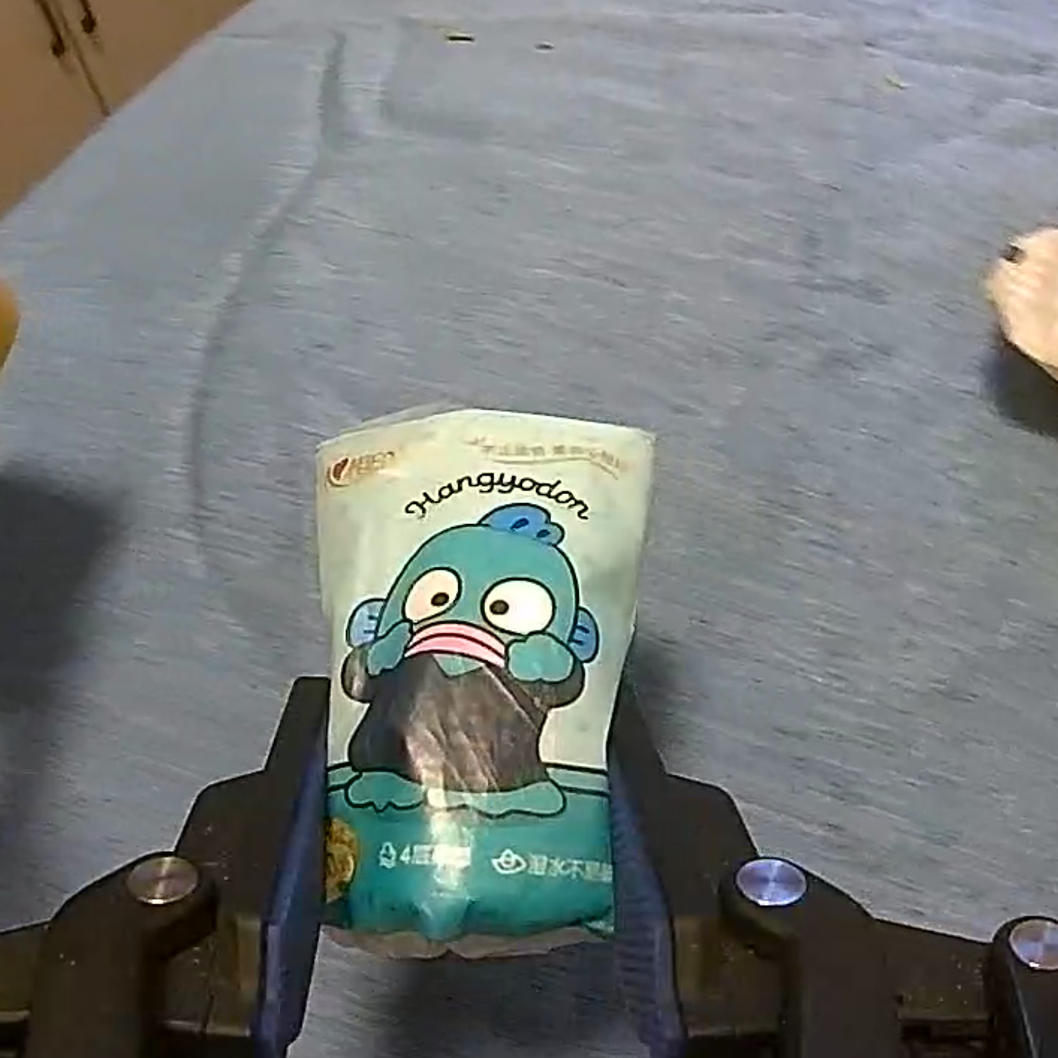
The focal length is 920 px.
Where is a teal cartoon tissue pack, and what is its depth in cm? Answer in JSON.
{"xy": [482, 543], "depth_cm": 11.6}
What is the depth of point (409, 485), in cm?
12.5
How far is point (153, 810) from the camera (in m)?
0.164
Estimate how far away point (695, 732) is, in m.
0.155
